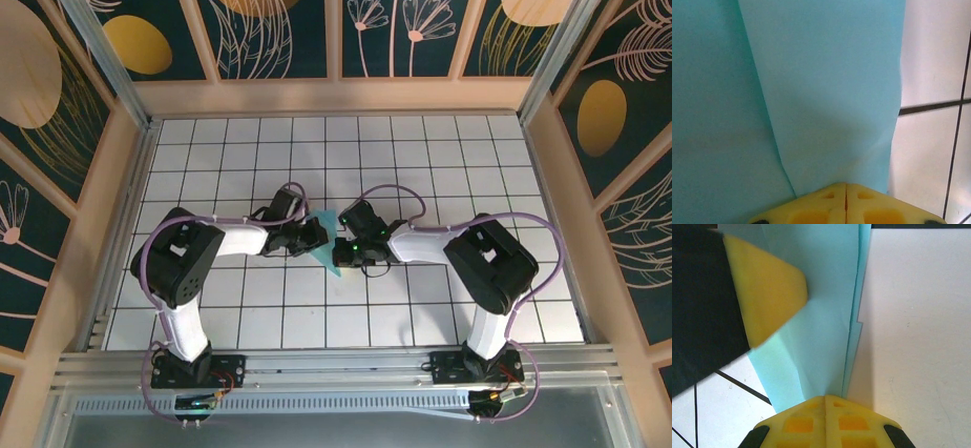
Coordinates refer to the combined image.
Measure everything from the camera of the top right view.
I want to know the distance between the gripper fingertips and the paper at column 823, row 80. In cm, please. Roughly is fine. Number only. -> 5
